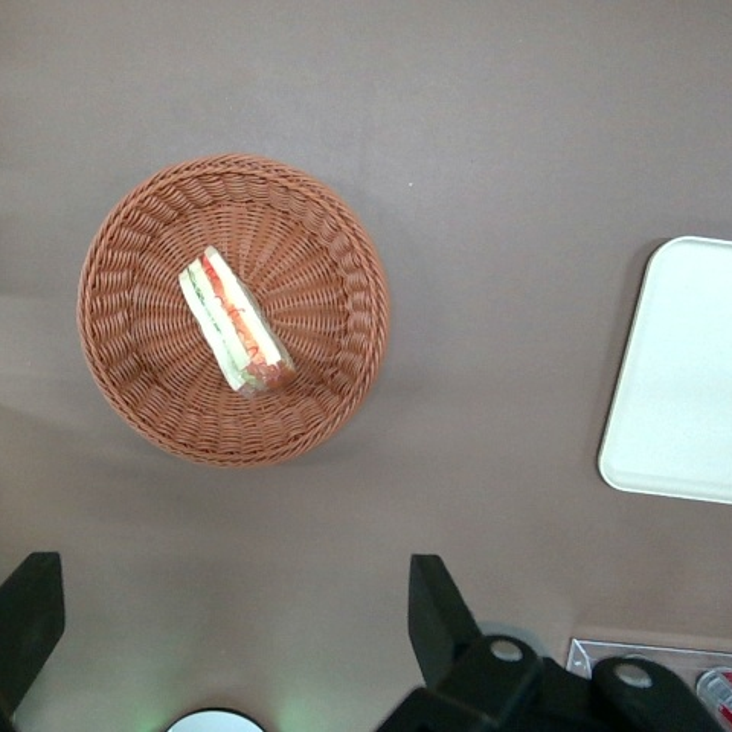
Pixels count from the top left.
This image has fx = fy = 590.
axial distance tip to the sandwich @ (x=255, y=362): 0.33 meters
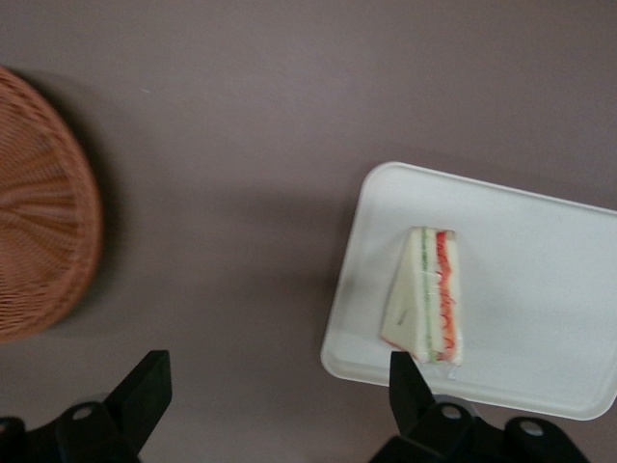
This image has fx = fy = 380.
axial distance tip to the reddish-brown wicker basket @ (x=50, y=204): 0.24 meters
